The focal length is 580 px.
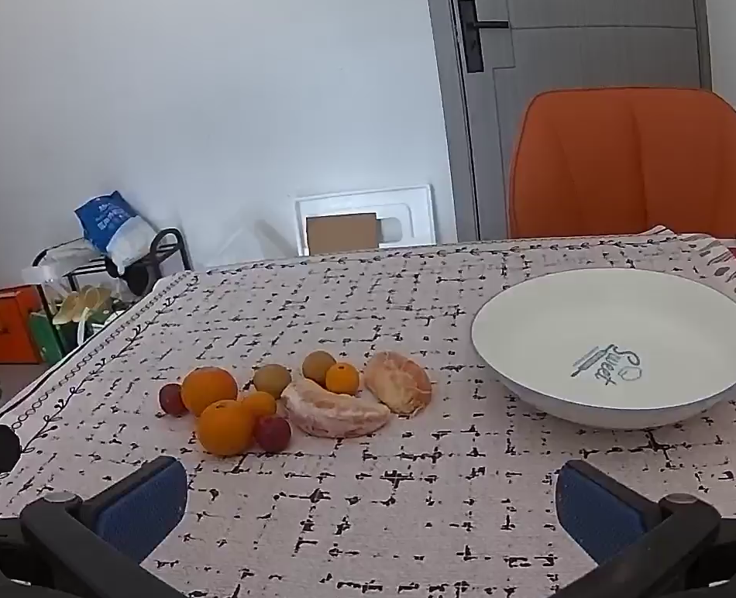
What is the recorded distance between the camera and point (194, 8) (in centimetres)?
175.0

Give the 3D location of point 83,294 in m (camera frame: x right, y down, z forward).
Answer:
(-1.133, -0.026, 2.112)

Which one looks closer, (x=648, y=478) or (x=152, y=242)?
(x=648, y=478)

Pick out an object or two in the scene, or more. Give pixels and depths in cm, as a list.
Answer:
- small dark fruits [174, 400]: 41.4 cm

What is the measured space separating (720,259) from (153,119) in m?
1.93

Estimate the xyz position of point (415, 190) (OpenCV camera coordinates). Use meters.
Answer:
(0.155, -0.355, 1.862)

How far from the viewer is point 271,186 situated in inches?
77.58

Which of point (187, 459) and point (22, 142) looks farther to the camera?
point (22, 142)

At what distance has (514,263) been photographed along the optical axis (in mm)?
585

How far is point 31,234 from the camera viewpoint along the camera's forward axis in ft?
7.30

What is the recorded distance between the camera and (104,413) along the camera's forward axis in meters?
0.43

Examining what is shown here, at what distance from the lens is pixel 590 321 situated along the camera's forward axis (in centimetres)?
43.6

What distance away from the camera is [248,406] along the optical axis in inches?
15.12

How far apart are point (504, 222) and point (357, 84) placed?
0.66 m

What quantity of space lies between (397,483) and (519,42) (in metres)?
1.65

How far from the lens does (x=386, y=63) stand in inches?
68.26

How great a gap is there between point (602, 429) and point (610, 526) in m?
0.25

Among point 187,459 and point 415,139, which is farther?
point 415,139
